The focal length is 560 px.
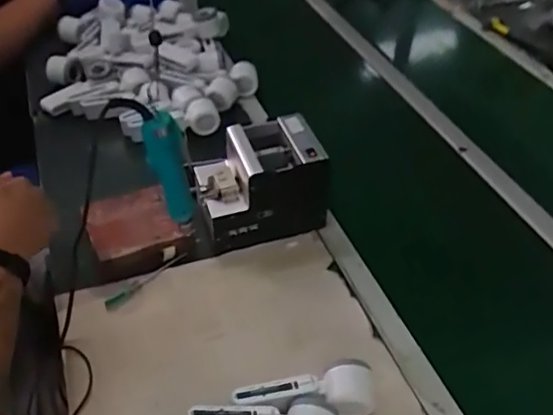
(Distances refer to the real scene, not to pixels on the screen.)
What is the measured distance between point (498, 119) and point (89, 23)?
1.28 meters

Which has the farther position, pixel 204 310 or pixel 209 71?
pixel 209 71

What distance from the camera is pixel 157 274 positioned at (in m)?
0.81

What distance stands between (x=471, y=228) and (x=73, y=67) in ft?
2.71

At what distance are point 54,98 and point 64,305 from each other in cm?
43.1

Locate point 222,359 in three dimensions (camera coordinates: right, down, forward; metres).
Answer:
(-0.070, 0.196, 0.722)

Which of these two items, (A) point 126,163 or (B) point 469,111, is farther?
(B) point 469,111

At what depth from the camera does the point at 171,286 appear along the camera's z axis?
794 millimetres

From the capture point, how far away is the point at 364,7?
1.47m

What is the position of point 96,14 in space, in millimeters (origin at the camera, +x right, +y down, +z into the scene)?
(-362, -388, 1139)

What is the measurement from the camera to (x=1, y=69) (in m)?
1.07

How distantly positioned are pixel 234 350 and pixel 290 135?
0.31 meters

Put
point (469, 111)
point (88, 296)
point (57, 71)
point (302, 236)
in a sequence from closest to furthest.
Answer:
point (88, 296) → point (302, 236) → point (57, 71) → point (469, 111)

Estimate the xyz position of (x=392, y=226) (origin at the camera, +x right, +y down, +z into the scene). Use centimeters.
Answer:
(23.8, 4.0, 115.6)

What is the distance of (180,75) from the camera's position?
1076mm

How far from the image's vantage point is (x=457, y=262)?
114.9cm

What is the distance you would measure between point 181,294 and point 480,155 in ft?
1.94

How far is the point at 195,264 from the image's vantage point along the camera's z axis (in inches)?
32.26

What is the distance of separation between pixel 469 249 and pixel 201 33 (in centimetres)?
70.0

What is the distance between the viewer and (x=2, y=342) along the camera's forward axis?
1.762ft

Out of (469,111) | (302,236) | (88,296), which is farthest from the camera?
(469,111)

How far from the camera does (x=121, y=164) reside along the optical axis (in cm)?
106.0

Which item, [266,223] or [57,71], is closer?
[266,223]
